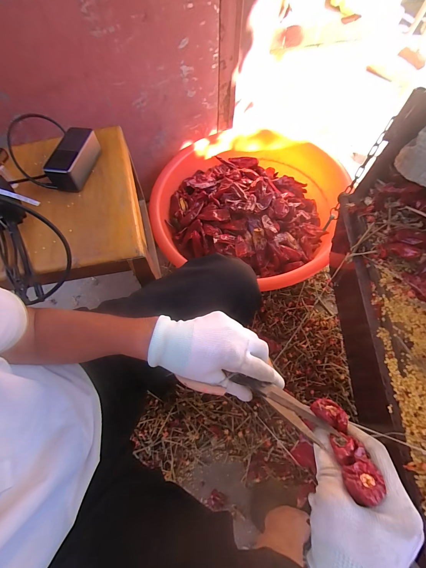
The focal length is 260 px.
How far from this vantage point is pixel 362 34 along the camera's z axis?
43.19 inches

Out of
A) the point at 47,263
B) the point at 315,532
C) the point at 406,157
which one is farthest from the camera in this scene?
the point at 47,263

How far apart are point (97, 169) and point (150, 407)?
578mm

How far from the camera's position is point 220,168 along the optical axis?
886mm

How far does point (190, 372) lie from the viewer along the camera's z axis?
0.28 metres

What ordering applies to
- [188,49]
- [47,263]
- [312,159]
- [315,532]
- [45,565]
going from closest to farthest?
[315,532]
[45,565]
[47,263]
[188,49]
[312,159]

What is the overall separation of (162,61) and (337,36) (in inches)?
34.04

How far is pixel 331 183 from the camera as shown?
90.3cm

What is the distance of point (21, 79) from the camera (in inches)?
21.55

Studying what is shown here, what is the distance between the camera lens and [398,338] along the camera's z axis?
13.61 inches

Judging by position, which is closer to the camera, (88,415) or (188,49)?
(88,415)

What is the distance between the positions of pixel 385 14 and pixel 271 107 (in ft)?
1.88

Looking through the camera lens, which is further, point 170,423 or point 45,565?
point 170,423

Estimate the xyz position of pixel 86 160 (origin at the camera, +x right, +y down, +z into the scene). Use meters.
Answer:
(-0.246, -0.240, 0.499)

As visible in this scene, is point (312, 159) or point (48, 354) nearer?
point (48, 354)

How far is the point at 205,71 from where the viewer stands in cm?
72.3

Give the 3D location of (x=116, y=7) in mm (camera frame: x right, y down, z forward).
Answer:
(-201, -575, 531)

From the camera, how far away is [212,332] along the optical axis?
11.32 inches

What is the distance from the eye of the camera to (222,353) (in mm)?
271

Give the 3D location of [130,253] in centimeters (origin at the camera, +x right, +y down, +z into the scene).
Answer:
(-14.0, -5.2, 43.3)

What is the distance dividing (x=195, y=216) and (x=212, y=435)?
0.60 m

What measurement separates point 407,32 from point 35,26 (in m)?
1.62

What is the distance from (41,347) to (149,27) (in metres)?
0.72
